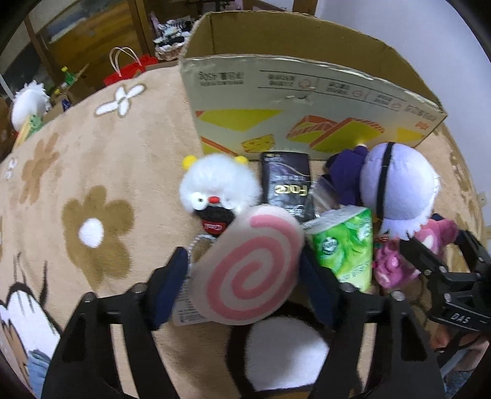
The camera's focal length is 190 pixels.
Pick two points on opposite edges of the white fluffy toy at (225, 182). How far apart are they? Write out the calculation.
Actual size ≈ 5.6 cm
Edge pixels: (190, 212), (246, 165)
Size in pixels = √((246 − 190)² + (212 − 165)²) = 73 px
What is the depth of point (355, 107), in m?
0.107
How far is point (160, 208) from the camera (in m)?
0.165
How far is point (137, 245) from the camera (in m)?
0.151
